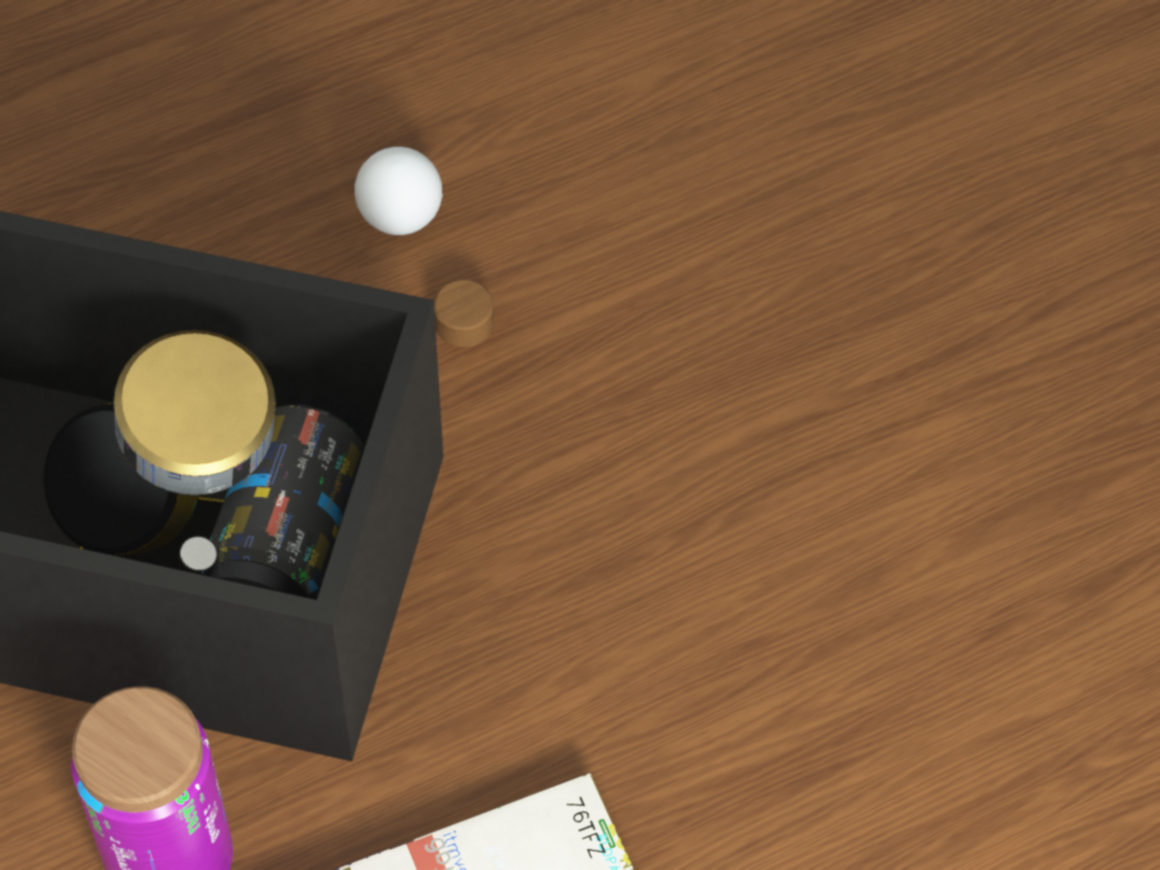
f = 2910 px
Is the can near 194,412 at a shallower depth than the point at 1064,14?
Yes
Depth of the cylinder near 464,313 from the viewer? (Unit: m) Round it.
1.7
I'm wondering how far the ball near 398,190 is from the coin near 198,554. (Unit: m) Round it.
0.3
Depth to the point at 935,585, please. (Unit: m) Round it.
1.7
